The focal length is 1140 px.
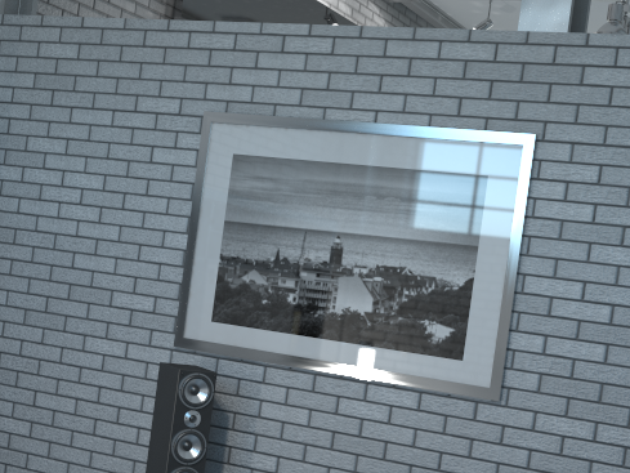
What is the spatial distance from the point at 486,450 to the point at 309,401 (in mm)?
784

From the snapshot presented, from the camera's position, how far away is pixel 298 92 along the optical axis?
480 centimetres

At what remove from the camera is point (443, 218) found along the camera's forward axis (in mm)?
4405

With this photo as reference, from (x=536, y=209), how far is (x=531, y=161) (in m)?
0.18

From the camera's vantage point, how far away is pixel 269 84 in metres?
4.87

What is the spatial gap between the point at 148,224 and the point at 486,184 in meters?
1.57

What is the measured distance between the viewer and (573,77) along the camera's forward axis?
4.23 metres

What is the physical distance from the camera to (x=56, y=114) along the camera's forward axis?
5.40 m

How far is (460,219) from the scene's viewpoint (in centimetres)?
437

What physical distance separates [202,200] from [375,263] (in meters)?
0.87

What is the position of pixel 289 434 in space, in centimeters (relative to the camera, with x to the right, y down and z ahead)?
(-11, 81, 465)

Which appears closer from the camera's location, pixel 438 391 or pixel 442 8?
pixel 438 391

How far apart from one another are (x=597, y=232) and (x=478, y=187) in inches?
19.5

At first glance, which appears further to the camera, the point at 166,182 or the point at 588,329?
the point at 166,182

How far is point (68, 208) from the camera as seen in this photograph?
5.32 m

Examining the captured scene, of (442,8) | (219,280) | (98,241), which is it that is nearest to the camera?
(219,280)

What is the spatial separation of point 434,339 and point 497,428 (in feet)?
1.39

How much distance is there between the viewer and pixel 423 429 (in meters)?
4.37

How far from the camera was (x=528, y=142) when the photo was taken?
4.27 meters

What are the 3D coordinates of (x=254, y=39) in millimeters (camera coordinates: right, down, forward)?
(-247, -820, 4926)

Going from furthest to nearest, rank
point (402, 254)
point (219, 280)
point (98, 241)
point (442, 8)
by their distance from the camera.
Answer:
point (442, 8) > point (98, 241) > point (219, 280) > point (402, 254)

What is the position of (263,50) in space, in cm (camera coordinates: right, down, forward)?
(-21, -77, 490)

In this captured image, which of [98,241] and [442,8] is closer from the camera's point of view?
[98,241]
